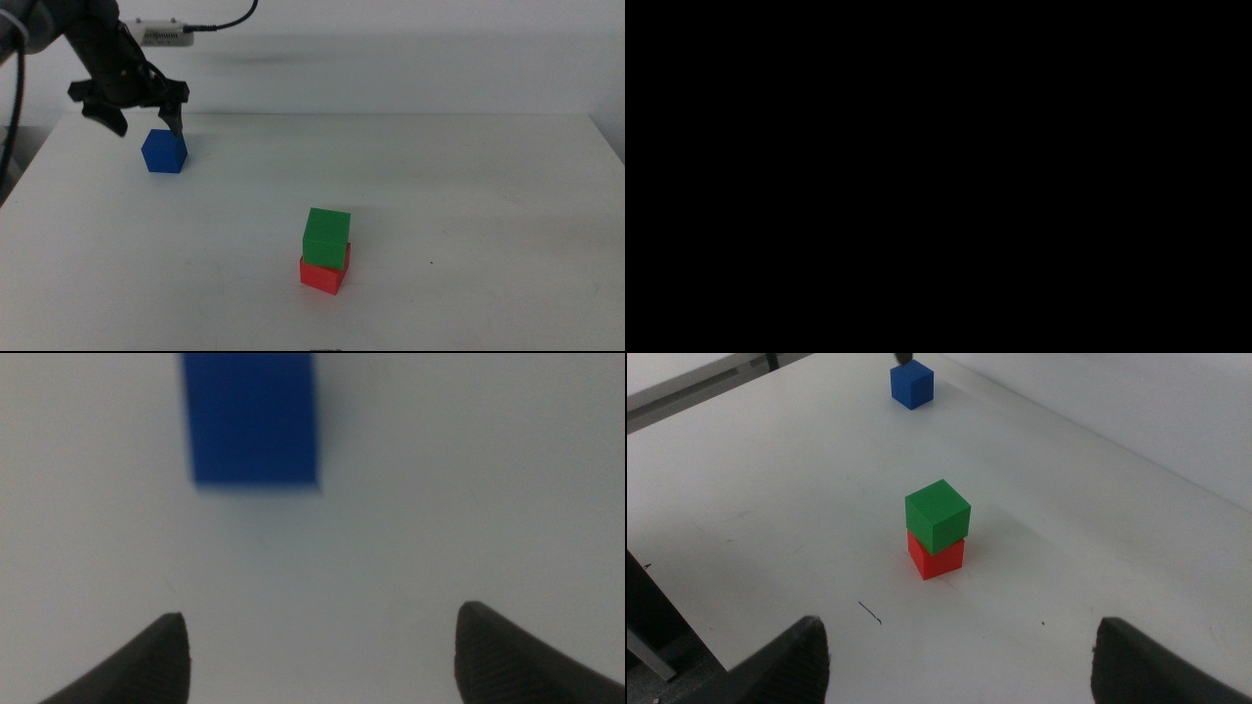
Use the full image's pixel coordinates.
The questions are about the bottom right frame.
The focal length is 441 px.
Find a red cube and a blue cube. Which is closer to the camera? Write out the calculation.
Red cube: pixel (938, 557), depth ~ 49.6 cm
Blue cube: pixel (911, 384), depth ~ 68.6 cm
Depths: 49.6 < 68.6
Closer to the camera: red cube
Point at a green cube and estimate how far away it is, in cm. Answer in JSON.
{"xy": [938, 515], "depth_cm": 44.4}
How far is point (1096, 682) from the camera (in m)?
0.117
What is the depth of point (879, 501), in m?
0.591
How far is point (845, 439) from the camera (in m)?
0.667
